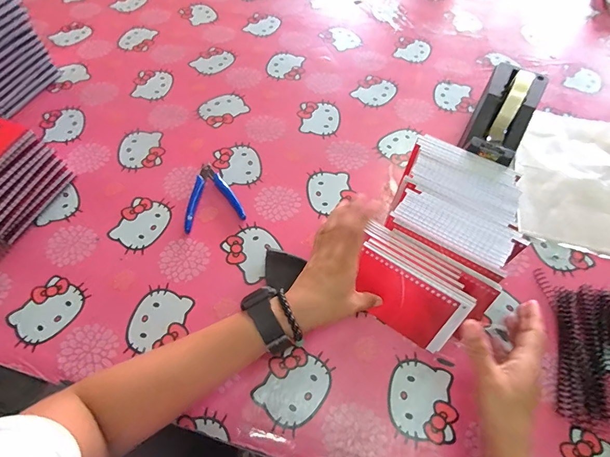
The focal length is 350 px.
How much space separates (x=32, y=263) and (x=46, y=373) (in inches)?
6.01

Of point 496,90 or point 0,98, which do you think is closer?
point 496,90

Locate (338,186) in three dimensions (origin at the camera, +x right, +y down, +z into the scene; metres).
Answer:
(0.051, -0.065, 0.533)

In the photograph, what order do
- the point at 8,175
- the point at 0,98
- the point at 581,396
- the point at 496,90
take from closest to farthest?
the point at 581,396 < the point at 8,175 < the point at 496,90 < the point at 0,98

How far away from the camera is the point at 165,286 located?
0.455 metres

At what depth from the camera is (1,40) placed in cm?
56.4

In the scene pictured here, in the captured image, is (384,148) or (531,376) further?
(384,148)

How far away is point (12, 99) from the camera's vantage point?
1.991 feet

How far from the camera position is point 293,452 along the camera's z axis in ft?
1.192

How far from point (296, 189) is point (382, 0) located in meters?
0.580

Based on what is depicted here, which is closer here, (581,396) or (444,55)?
(581,396)

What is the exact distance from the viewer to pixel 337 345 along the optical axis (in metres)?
0.418

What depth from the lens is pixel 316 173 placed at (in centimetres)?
54.5

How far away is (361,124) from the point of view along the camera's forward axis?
598 millimetres

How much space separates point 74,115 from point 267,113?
1.099 ft

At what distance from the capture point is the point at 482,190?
16.94 inches

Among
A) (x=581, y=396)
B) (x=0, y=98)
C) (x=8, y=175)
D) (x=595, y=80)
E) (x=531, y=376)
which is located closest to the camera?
(x=531, y=376)

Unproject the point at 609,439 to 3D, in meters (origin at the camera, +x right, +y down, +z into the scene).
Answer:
(0.322, 0.223, 0.369)

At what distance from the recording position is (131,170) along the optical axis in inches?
21.57

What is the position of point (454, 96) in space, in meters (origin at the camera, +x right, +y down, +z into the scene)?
(0.271, -0.240, 0.632)

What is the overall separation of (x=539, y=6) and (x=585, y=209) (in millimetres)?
574

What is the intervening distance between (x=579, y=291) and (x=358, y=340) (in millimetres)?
291

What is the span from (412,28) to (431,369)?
27.06 inches
